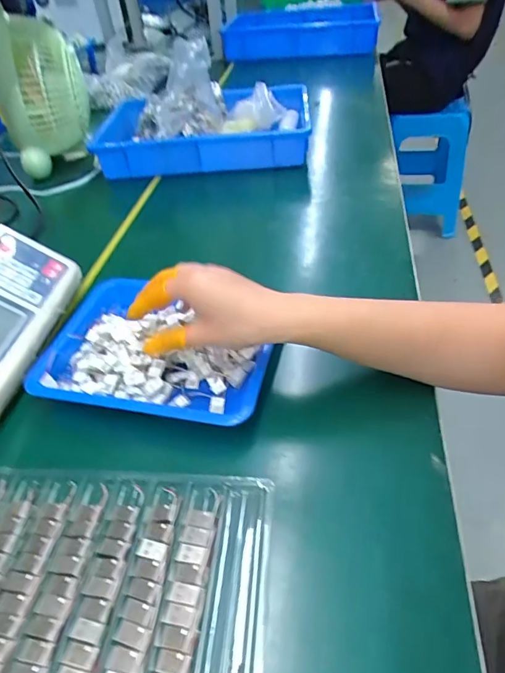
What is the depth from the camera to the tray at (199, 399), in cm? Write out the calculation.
Opposite edges: (37, 359), (260, 393)
Actual size across the view ≈ 22.1 cm
Size in the image = √((260 − 37)² + (393 − 359)²) = 226 px
Focal length ≈ 460 px
Distance from the camera = focal length × actual size ÷ size in the image = 460 × 22.1 ÷ 226 = 45.0 cm
